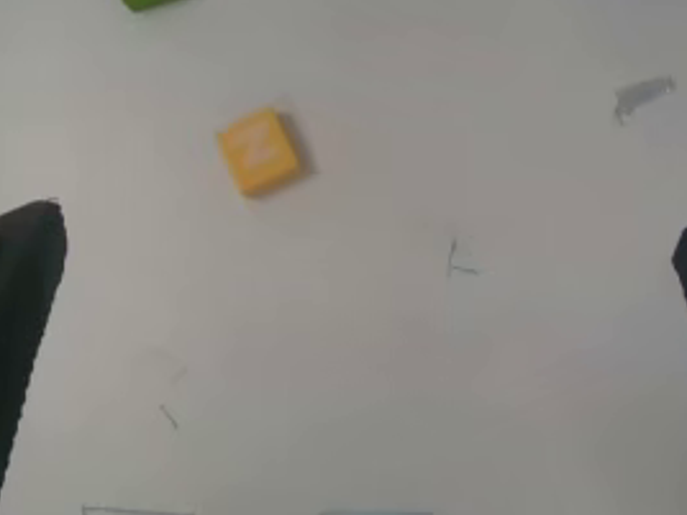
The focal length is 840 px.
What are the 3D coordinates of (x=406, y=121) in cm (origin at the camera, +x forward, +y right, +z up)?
(37.6, 2.8, 6.0)

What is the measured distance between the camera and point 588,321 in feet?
1.183

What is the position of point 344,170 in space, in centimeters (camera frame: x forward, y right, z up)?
(37.7, 0.0, 3.9)

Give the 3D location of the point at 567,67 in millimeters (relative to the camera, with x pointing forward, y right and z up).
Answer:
(371, 98, 83)

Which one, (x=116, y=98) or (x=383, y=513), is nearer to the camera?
(x=383, y=513)

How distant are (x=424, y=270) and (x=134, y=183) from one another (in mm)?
140

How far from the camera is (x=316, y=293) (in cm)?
37.3

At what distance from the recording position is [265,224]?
0.379 metres

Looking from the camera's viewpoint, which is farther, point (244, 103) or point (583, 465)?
point (244, 103)

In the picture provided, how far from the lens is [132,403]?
1.238ft

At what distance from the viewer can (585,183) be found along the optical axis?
36.6cm

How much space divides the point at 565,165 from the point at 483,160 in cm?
3.5

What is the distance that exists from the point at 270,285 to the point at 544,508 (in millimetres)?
153

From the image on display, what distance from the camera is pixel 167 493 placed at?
372mm

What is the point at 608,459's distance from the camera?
35.5 centimetres

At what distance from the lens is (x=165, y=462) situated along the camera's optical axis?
0.373 meters

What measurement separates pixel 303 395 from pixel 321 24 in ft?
0.555

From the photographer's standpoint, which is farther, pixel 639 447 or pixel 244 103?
pixel 244 103

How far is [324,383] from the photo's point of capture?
37.0 centimetres

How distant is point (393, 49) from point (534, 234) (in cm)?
10.4

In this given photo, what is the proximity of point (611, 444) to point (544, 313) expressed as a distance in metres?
0.061
